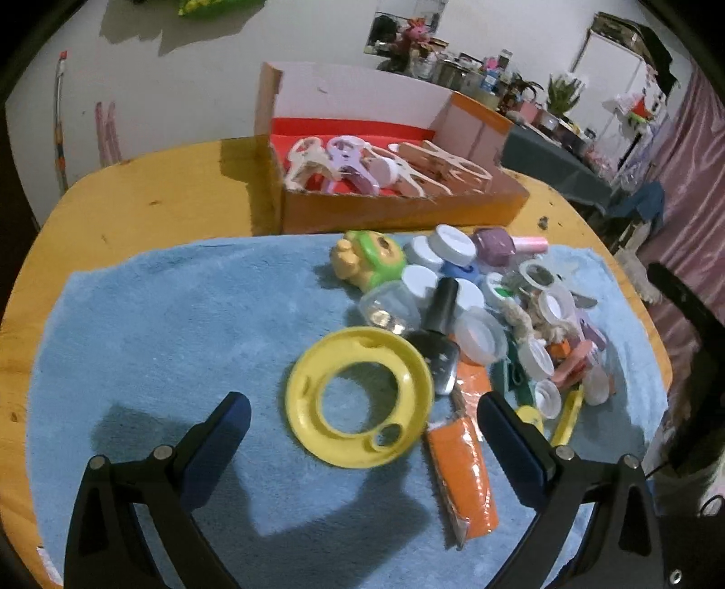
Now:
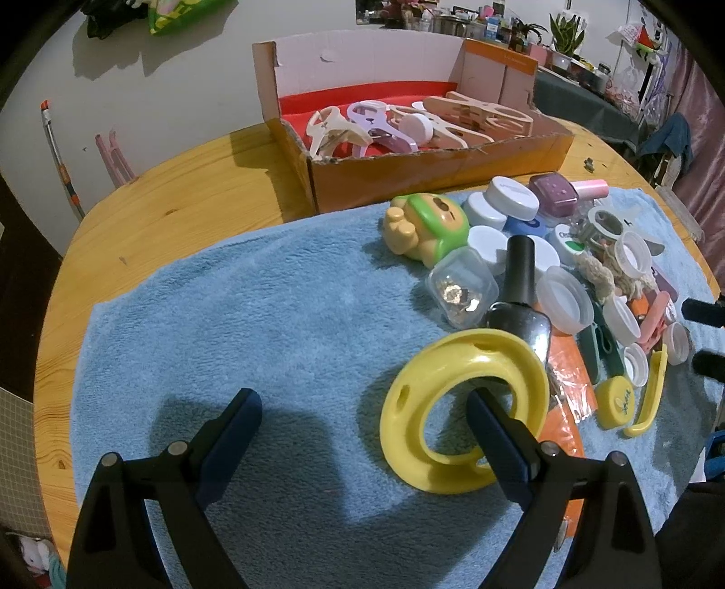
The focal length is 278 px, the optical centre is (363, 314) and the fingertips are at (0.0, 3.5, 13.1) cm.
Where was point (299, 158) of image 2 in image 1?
[275, 182]
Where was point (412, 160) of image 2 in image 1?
[370, 201]
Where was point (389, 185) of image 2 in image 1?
[347, 219]
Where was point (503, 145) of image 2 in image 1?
[454, 198]
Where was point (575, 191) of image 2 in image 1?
[513, 245]
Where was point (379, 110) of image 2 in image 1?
[356, 148]
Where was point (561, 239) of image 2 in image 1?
[491, 285]
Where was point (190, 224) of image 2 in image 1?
[171, 218]
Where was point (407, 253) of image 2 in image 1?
[348, 279]
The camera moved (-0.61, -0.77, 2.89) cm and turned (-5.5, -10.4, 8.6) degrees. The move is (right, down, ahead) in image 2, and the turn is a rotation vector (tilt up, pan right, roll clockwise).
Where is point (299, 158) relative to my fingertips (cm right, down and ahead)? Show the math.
Same point in image 1: (275, 182)
Lens distortion: too large to triangulate
Depth ≈ 15.1 cm
Right of the camera ≈ -4.0 cm
Down from the camera ≈ -9.8 cm
Offset = (right, down, depth) - fingertips = (-4.0, -9.8, 15.1) - (0.0, 3.5, 13.1) = (-4.0, -13.3, 2.0) cm
Is that point where the fingertips would close? no
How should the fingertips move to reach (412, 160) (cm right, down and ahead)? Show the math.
Same point in image 1: (370, 201)
Lens distortion: too large to triangulate
Depth ≈ 14.6 cm
Right of the camera ≈ 3.0 cm
Down from the camera ≈ -9.2 cm
Offset = (right, down, depth) - fingertips = (3.0, -9.2, 14.6) - (0.0, 3.5, 13.1) = (3.0, -12.7, 1.5) cm
Is that point where the fingertips would close? no
